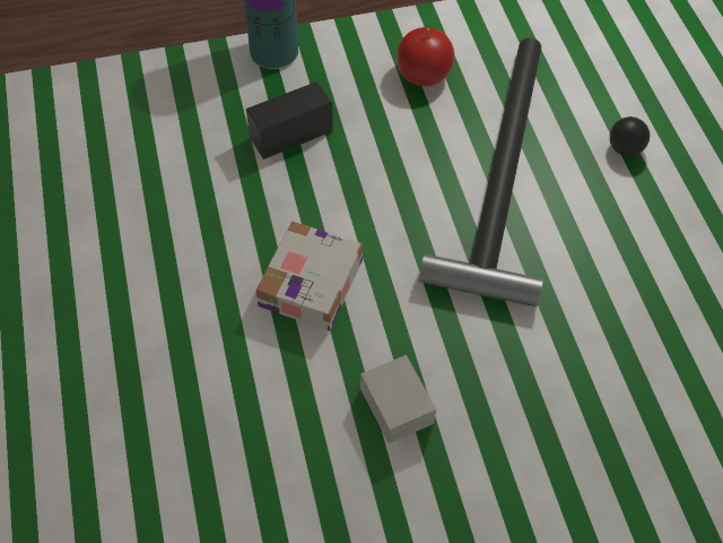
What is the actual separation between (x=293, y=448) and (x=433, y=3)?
0.559 metres

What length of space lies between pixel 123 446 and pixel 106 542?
0.081m

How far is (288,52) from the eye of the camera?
1.024 meters

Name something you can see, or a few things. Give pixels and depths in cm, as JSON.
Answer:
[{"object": "box", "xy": [310, 275], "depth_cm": 86.3}, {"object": "ball", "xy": [629, 136], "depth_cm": 94.9}, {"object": "hammer", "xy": [496, 203], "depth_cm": 91.4}]

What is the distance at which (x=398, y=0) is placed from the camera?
1439mm

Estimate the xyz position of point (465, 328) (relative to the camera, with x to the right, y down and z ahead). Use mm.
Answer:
(95, 52, 869)

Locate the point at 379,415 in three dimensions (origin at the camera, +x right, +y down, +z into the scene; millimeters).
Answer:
(15, 121, 804)

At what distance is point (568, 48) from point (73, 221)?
0.562 metres

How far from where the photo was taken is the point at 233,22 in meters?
1.394

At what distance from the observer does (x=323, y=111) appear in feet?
3.149

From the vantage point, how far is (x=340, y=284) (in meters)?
0.858

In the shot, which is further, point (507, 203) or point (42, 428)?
point (507, 203)

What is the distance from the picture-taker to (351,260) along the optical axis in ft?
2.860

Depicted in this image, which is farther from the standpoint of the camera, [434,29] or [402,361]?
[434,29]

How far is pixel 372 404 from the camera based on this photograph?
2.666ft

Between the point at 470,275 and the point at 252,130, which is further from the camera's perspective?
the point at 252,130

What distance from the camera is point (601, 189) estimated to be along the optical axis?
3.139 ft

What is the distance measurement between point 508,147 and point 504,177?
38mm
